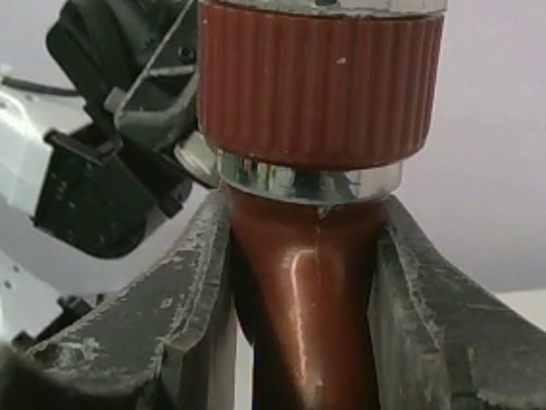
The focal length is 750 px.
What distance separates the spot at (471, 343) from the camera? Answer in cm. ~8.1 centimetres.
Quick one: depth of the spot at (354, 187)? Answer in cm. ~11.0 centimetres.
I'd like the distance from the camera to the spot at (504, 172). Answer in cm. ~84.6 centimetres.
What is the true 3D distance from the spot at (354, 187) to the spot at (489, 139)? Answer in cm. ~75.8 centimetres.
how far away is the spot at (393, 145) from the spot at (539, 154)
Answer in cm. ~78.9 centimetres.
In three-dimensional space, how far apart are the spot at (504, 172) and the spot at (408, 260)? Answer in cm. ~77.9 centimetres.
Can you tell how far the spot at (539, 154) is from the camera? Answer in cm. ~84.2 centimetres.
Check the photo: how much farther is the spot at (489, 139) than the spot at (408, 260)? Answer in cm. ~71.9 centimetres.
